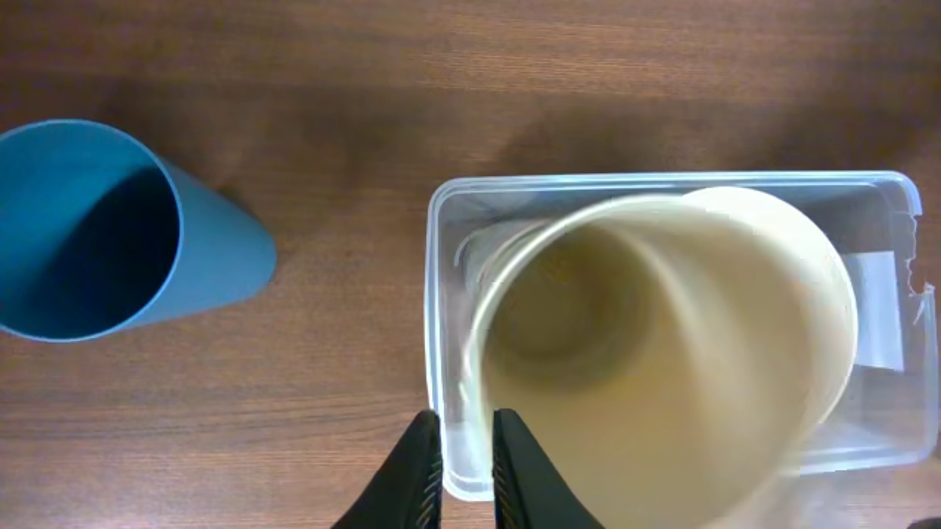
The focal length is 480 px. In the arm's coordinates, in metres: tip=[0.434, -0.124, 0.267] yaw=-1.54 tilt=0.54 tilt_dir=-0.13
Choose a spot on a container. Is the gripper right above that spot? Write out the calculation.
Container: pixel (877, 432)
Where the gripper would land: (438, 347)
Error right in the image ~ 0.291 m
Error up in the image ~ -0.057 m
Image right, in the arm's axes = (cos(yaw), sin(yaw)) = (cos(-1.54), sin(-1.54)) = (0.031, -1.000)
Image up, in the arm's axes = (-sin(yaw), cos(yaw)) = (1.000, 0.031)
Move = error right * image right + error up * image up = 0.291 * (0.031, -1.000) + (-0.057) * (1.000, 0.031) = (-0.048, -0.293) m
Target = tip + move = (0.434, -0.124) + (-0.048, -0.293) = (0.386, -0.417) m
Distance to move = sqrt((-0.048)**2 + (-0.293)**2) = 0.297 m
Lined up (within 0.02 m)? 0.297 >= 0.02, so no
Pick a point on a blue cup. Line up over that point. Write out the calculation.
Blue cup: pixel (133, 250)
Where the gripper would land: (438, 347)
Error right in the image ~ -0.194 m
Error up in the image ~ 0.056 m
Image right, in the arm's axes = (cos(yaw), sin(yaw)) = (cos(-1.54), sin(-1.54)) = (0.031, -1.000)
Image up, in the arm's axes = (-sin(yaw), cos(yaw)) = (1.000, 0.031)
Move = error right * image right + error up * image up = -0.194 * (0.031, -1.000) + 0.056 * (1.000, 0.031) = (0.050, 0.196) m
Target = tip + move = (0.434, -0.124) + (0.050, 0.196) = (0.484, 0.072) m
Distance to move = sqrt(0.050**2 + 0.196**2) = 0.202 m
Lined up before moving (within 0.02 m)? 0.202 >= 0.02, so no
